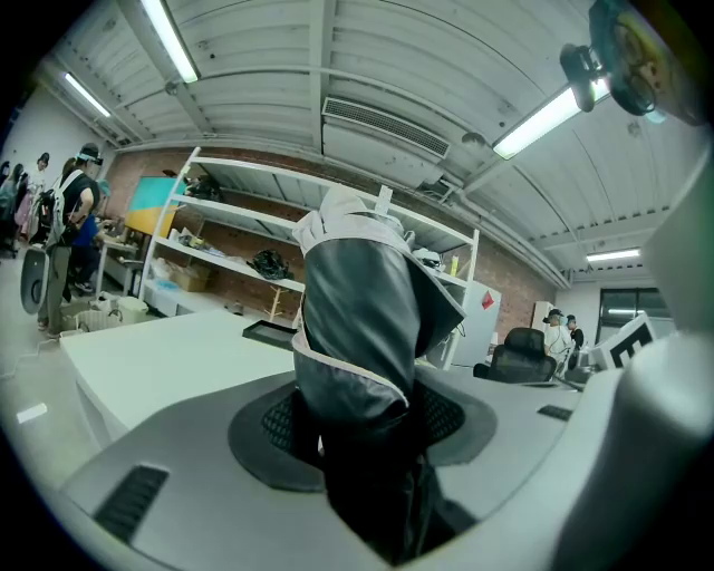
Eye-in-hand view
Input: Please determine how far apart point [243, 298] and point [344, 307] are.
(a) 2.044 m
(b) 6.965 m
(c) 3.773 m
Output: (a) 2.044 m
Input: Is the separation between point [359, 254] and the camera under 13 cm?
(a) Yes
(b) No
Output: (a) Yes
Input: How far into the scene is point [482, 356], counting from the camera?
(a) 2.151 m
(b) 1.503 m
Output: (b) 1.503 m
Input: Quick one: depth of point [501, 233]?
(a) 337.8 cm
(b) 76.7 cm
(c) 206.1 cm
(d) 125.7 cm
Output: (c) 206.1 cm
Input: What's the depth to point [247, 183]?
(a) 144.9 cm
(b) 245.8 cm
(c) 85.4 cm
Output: (a) 144.9 cm
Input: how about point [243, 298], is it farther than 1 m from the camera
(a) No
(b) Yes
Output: (b) Yes
